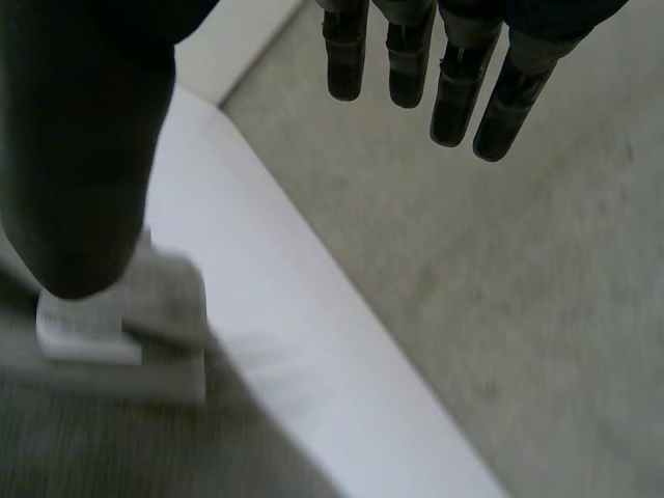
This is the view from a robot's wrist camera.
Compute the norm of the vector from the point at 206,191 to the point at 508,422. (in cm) 52.7 centimeters
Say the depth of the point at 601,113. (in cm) 55.7 centimeters
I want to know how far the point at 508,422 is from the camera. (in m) 0.569 meters
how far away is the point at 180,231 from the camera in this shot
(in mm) 440 millimeters
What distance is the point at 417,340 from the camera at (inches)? 25.4 inches
